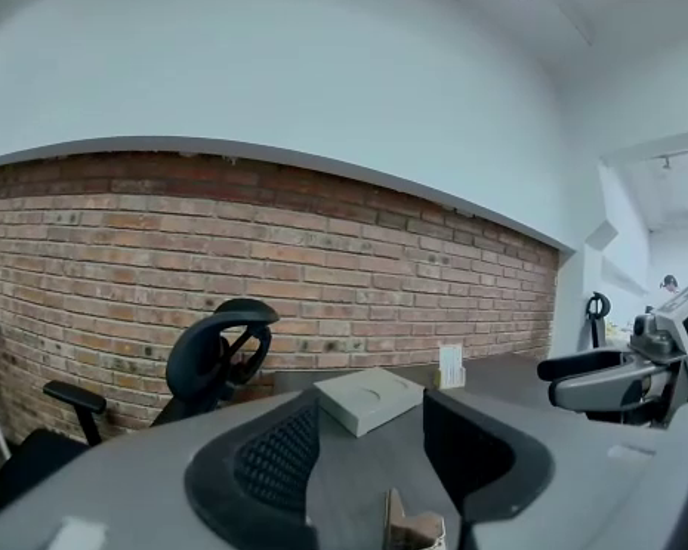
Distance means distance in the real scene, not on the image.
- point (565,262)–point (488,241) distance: 78 cm.
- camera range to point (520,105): 87 cm.
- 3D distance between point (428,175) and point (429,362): 73 cm.
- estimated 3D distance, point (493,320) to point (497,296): 12 cm.
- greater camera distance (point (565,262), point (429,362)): Point (565,262).
